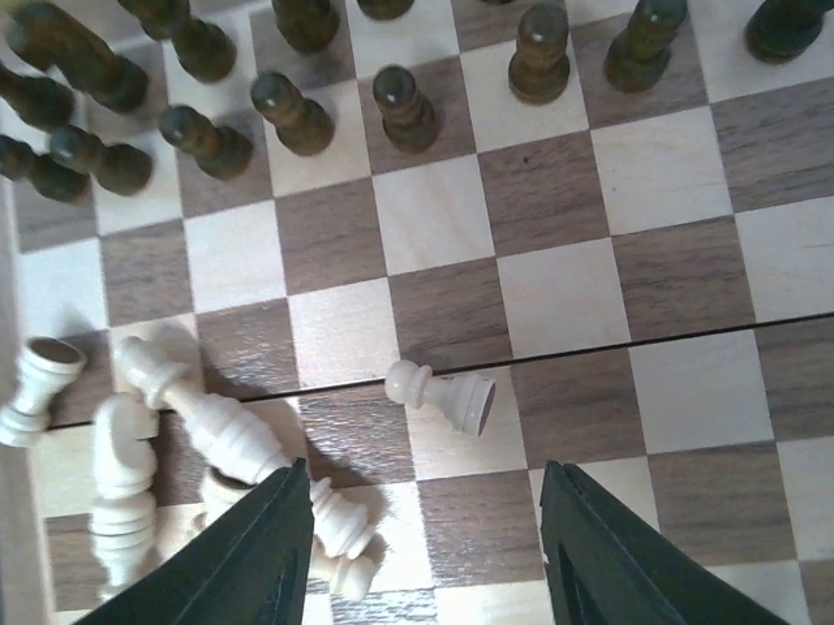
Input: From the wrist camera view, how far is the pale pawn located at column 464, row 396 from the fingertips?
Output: About 40 mm.
